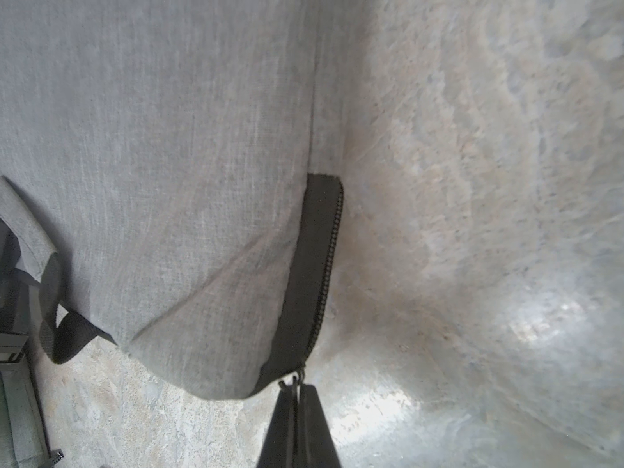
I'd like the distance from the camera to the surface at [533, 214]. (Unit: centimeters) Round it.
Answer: 9
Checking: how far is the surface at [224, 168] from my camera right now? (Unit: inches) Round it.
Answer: 4
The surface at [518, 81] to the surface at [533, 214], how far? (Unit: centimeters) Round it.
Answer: 4
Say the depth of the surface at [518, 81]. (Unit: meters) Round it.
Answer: 0.09
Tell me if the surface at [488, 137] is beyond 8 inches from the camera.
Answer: no
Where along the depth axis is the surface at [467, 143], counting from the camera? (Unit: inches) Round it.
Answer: 4
